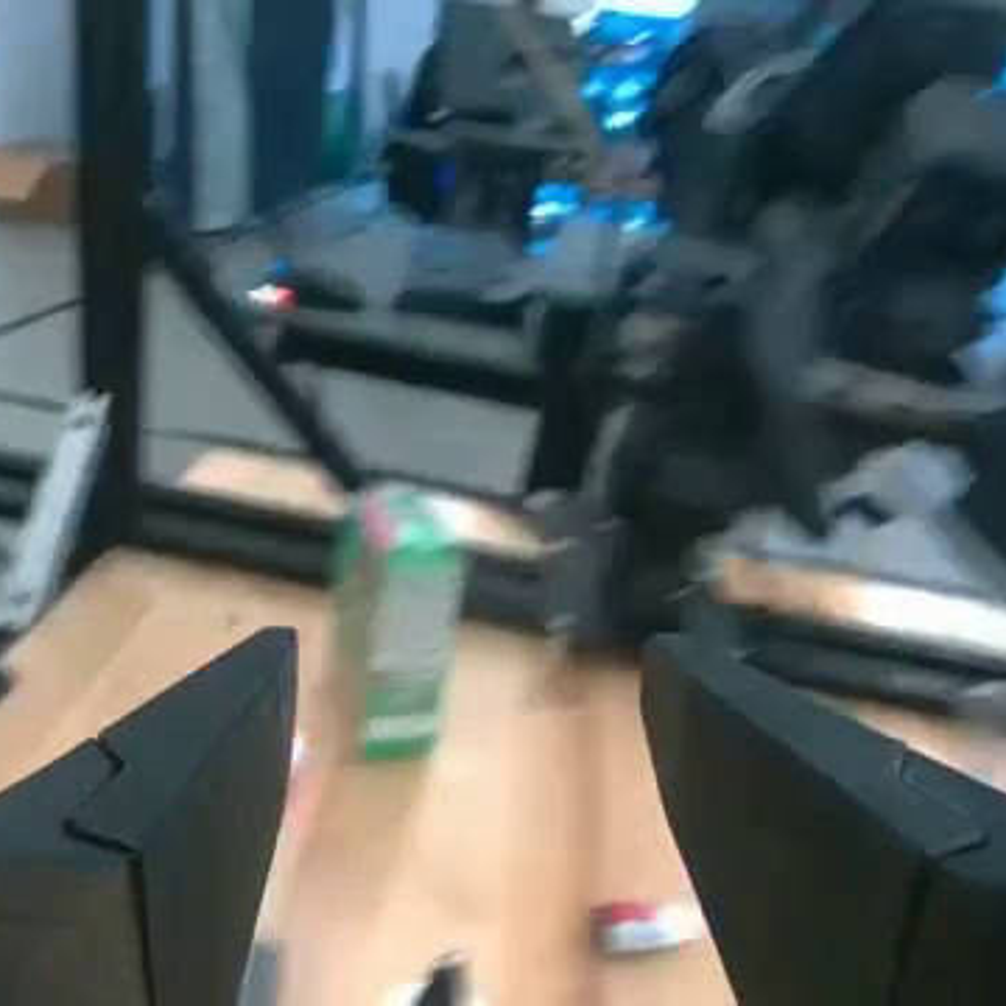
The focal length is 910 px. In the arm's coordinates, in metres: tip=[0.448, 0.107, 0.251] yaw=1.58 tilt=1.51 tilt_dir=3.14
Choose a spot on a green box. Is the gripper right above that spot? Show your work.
Green box: at (409, 621)
Where the gripper would land: below the image
Offset right in the image ≈ 0.017 m
Offset up in the image ≈ 0.280 m
Image right, in the arm's axes = (cos(yaw), sin(yaw)) = (cos(1.58), sin(1.58)) = (-0.009, 1.000)
Image up, in the arm's axes = (-sin(yaw), cos(yaw)) = (-1.000, -0.009)
Move = offset right · image right + offset up · image up = 0.017 · (-0.009, 1.000) + 0.280 · (-1.000, -0.009) = (-0.280, 0.014) m
Goal = tip + move = (0.448, 0.107) + (-0.280, 0.014) = (0.168, 0.121) m
Length of the move = √((-0.280)² + 0.014²) = 0.280 m
Lined up (within 0.02 m)? 0.280 ≥ 0.02, so no
